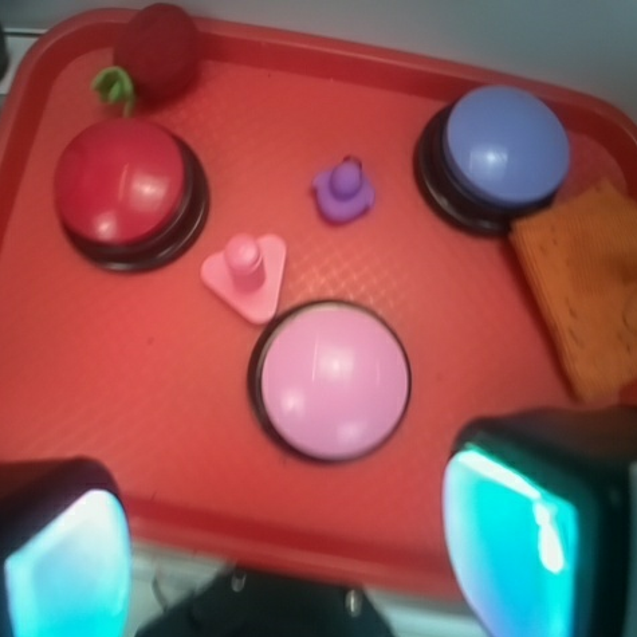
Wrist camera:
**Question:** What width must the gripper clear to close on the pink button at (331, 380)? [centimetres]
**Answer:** About 7.8 centimetres

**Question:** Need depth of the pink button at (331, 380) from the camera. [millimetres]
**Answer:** About 211 millimetres

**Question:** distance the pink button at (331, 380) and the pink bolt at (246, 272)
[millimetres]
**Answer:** About 65 millimetres

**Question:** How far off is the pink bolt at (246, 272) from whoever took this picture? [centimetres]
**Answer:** About 20.4 centimetres

